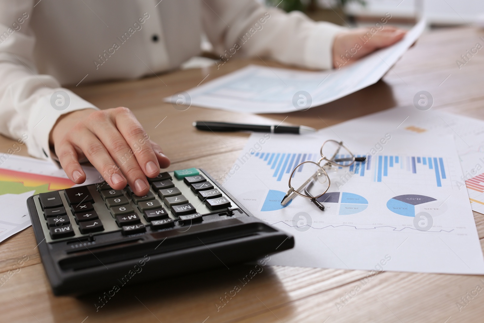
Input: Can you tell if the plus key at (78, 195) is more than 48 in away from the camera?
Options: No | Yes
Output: No
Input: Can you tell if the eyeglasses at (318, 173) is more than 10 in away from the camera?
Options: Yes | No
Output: Yes
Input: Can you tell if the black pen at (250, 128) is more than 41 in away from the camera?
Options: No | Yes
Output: No
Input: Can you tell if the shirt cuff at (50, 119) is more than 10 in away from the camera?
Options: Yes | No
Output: Yes
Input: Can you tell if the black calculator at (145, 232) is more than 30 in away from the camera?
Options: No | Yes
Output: No
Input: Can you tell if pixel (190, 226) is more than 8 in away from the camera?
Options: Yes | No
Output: Yes
